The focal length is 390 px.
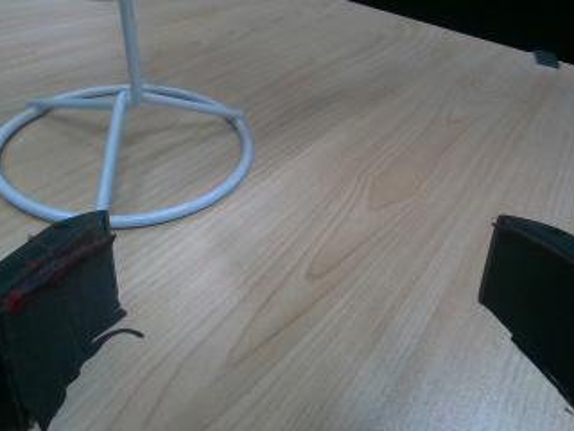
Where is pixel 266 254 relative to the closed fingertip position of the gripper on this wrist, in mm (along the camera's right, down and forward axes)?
(-11, 9, 54)

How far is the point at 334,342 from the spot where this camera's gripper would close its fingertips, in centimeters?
4.9

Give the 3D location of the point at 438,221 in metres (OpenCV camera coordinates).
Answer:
(0.076, 0.003, 0.200)

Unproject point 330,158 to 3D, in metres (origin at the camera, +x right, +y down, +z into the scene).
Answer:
(0.025, -0.033, 0.230)

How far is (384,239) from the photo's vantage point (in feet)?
0.606

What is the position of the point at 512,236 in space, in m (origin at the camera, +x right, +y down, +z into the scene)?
(0.046, 0.004, 0.083)

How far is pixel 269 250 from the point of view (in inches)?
6.66

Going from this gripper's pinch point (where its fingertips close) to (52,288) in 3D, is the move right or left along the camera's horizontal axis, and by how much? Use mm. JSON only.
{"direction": "left", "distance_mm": 41}

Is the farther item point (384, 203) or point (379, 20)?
point (379, 20)

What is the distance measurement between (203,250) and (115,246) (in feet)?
0.120

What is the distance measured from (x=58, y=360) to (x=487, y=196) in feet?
0.726

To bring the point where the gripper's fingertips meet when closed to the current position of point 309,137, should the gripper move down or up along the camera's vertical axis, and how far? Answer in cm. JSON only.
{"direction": "up", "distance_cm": 5.6}

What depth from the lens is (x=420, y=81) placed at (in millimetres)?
338

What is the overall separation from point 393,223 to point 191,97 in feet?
0.516

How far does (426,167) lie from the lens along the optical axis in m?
0.237

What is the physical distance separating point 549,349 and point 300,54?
32.6 centimetres

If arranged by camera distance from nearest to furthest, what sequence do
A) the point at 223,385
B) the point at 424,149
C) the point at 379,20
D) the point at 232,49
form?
the point at 223,385 < the point at 424,149 < the point at 232,49 < the point at 379,20

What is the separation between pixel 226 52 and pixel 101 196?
218 millimetres

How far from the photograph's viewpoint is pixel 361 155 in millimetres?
237

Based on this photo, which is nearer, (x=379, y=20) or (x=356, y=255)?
(x=356, y=255)

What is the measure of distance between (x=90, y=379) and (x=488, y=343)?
141 millimetres

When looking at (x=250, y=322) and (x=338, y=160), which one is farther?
(x=338, y=160)

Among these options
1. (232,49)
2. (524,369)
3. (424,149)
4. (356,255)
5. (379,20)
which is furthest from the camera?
(379,20)

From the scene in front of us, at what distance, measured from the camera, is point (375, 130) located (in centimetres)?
26.3

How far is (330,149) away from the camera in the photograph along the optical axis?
0.238 meters

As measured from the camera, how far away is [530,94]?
348mm

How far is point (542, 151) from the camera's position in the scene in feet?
0.892
